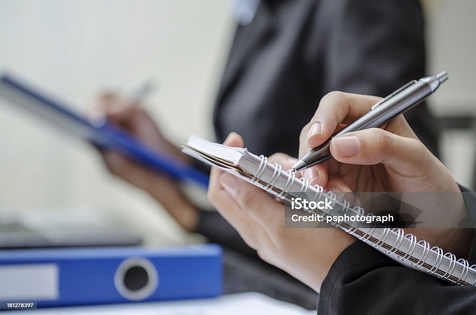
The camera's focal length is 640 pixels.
ok so the pen clip or the silver ballpoint pen at x=378, y=115, which is the big one

the silver ballpoint pen

How far into the scene is the pen clip, counting from the camera, in inches?

~18.9 inches

Camera distance of the silver ballpoint pen at x=378, y=115, in inches?

~18.4 inches

